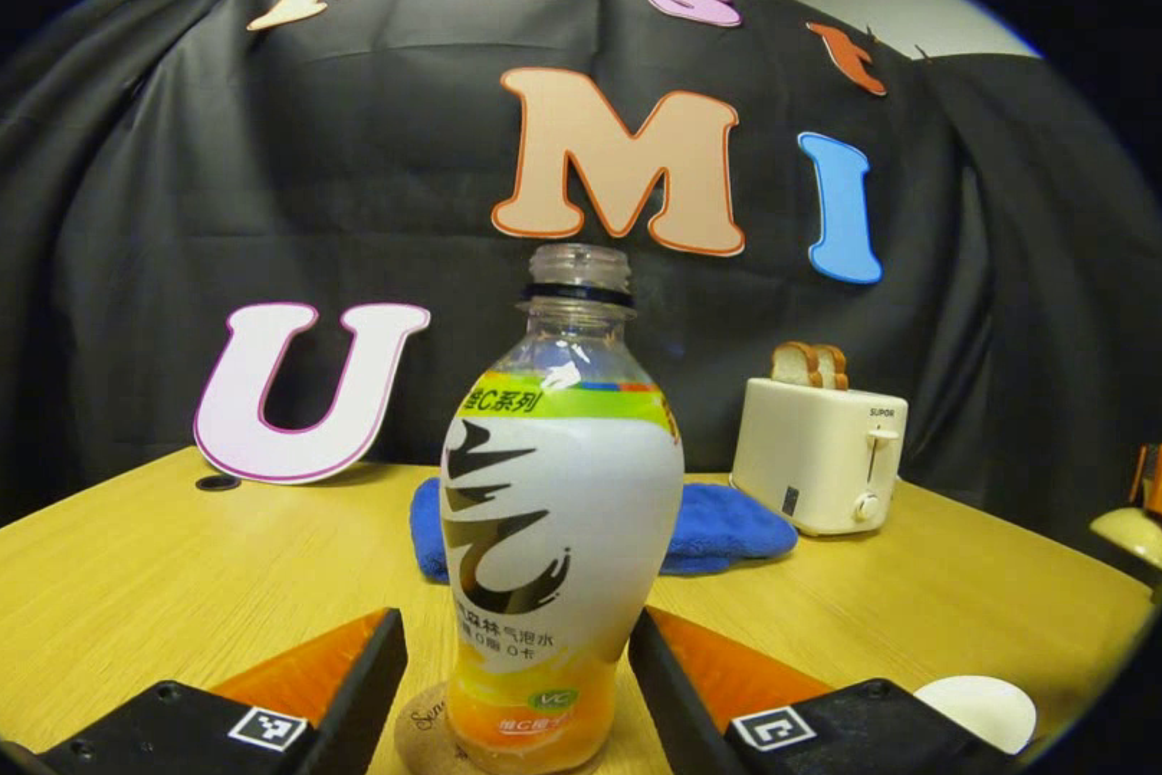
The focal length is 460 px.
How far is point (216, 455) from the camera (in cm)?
47.3
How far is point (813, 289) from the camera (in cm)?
58.1
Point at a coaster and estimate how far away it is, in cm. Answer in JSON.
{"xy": [449, 761], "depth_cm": 13.4}
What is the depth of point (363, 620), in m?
0.126
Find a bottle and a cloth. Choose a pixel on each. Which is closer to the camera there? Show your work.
Bottle: pixel (563, 524), depth ≈ 9.0 cm
Cloth: pixel (716, 531), depth ≈ 33.7 cm
Comparison: 9.0 < 33.7
Closer: bottle
